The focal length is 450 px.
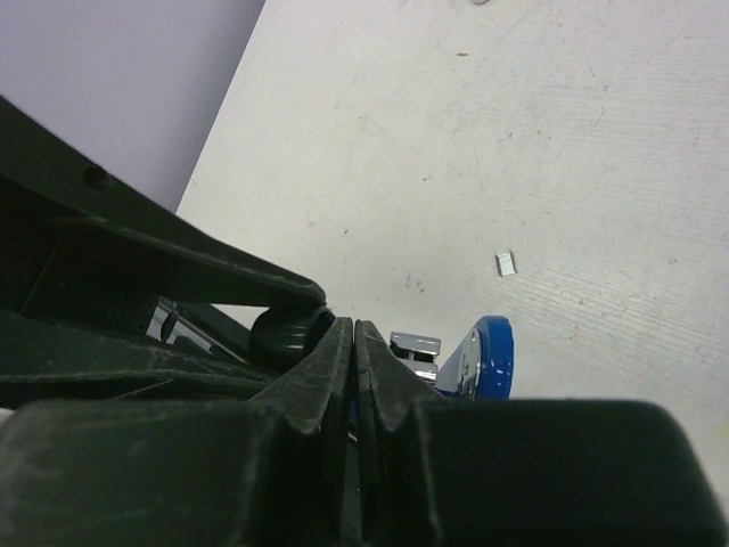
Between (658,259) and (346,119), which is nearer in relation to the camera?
(658,259)

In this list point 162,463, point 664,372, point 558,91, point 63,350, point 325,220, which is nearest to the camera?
point 162,463

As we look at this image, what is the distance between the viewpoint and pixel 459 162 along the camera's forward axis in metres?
0.408

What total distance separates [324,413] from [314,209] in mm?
443

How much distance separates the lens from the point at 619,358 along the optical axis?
29.6 cm

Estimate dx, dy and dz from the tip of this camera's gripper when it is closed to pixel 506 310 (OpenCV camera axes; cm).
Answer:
(11.5, 1.1, 20.0)

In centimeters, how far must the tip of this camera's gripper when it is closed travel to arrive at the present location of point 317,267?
33.3

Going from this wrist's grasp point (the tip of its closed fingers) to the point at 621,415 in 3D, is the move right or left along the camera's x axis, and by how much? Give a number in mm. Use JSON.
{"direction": "right", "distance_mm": 22}

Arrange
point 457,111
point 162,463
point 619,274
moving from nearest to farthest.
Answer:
point 162,463 < point 619,274 < point 457,111

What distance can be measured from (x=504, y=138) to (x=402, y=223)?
0.384 ft

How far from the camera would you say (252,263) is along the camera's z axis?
0.486ft

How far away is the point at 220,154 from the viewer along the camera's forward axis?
2.125 feet

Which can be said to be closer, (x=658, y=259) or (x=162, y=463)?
(x=162, y=463)

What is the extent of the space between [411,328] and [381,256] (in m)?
0.079

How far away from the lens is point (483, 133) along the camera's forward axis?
15.78 inches

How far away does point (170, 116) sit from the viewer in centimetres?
68.4

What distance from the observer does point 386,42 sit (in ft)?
1.654

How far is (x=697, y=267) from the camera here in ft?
0.930

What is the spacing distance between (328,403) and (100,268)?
0.329ft

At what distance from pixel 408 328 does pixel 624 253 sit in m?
0.178

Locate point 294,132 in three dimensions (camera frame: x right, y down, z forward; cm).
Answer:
(-8.5, -17.4, 56.0)

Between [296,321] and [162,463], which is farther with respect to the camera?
[296,321]

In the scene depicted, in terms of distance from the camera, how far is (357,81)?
51.6 cm

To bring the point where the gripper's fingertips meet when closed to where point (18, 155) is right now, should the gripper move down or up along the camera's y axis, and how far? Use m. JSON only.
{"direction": "up", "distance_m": 0.051}

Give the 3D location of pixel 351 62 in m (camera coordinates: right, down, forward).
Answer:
(-0.013, -0.250, 0.531)

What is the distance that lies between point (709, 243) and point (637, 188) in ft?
0.192

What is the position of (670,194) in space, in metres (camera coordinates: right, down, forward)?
(0.210, -0.053, 0.303)
